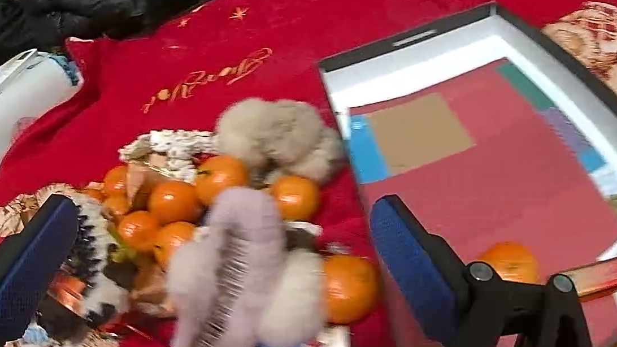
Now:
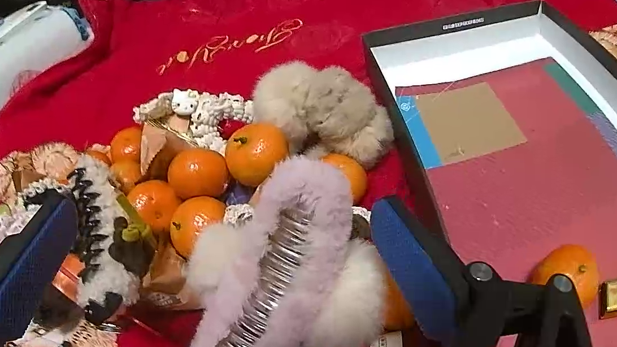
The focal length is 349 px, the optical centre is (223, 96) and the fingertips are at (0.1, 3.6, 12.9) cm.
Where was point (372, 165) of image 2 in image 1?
[324, 182]
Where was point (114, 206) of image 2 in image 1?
[106, 235]
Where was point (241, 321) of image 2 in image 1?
[209, 321]
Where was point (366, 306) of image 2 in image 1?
[305, 303]
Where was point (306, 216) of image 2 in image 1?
[244, 234]
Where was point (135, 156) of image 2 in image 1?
[124, 191]
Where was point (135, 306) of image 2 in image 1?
[127, 314]
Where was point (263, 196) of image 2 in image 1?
[211, 220]
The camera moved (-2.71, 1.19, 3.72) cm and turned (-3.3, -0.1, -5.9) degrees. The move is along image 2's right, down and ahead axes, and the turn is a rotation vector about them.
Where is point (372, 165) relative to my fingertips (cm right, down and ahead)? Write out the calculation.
In image 1: (324, 182)
Lens distortion: too large to triangulate
Estimated depth ~ 20.5 cm
Right of the camera ~ 9.5 cm
Down from the camera ~ 4.4 cm
From the fingertips = (right, down, depth) - fingertips = (9.5, 4.4, 20.5) - (0.1, 3.6, 12.9) = (9.4, 0.8, 7.6) cm
If I closed now, would that point be between the fingertips? no
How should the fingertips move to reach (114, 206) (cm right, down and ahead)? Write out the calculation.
In image 1: (106, 235)
Lens distortion: too large to triangulate
Estimated depth ~ 19.5 cm
Right of the camera ~ -6.5 cm
Down from the camera ~ 6.6 cm
From the fingertips = (right, down, depth) - fingertips = (-6.5, 6.6, 19.5) - (0.1, 3.6, 12.9) = (-6.6, 3.0, 6.6) cm
If I closed now, would that point be between the fingertips? no
